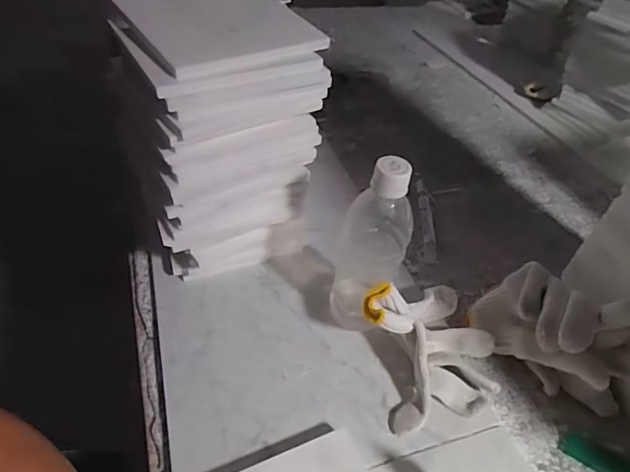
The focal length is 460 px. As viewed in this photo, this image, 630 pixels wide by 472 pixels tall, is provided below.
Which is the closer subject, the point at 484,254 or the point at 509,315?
the point at 509,315

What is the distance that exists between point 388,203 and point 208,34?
21.8cm

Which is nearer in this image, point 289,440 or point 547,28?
point 289,440

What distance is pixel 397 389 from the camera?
0.462 metres

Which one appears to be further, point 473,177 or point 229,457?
point 473,177

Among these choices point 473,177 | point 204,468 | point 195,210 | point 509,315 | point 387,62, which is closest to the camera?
point 204,468

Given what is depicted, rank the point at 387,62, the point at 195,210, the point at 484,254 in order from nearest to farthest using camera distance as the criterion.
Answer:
the point at 195,210 → the point at 484,254 → the point at 387,62

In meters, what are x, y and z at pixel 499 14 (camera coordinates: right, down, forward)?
(0.548, -0.658, 1.353)

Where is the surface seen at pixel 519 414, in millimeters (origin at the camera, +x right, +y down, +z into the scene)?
(207, 181, 463)

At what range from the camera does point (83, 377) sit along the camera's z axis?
1337 mm

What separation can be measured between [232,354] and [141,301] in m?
0.140

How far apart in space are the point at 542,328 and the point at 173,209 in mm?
385

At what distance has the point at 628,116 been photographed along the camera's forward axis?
80.7 cm

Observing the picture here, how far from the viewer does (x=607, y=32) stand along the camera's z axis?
773mm

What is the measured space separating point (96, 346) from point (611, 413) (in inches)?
51.75

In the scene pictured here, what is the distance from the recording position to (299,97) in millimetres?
428

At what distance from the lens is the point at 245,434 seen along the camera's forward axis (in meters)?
0.414

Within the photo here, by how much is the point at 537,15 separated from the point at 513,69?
6.05 inches

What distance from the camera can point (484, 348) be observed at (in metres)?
0.489

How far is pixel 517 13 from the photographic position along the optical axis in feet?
3.987

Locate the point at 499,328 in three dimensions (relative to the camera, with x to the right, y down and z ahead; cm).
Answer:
(19.9, 10.0, 49.4)

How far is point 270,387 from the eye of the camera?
1.478ft

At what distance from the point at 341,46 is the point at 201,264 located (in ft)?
2.622
